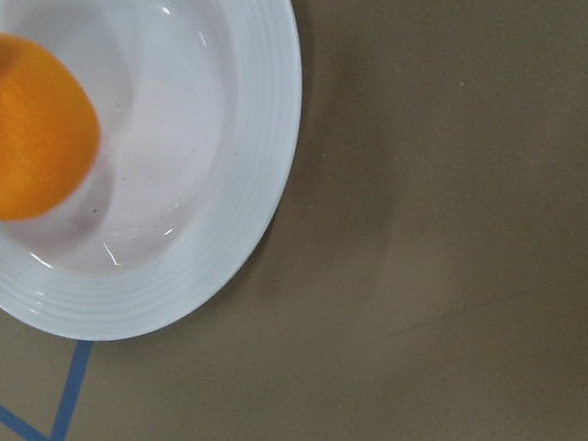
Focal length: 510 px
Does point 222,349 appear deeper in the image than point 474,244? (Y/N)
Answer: Y
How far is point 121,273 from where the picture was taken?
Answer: 250 mm
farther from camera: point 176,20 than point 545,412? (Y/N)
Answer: Y
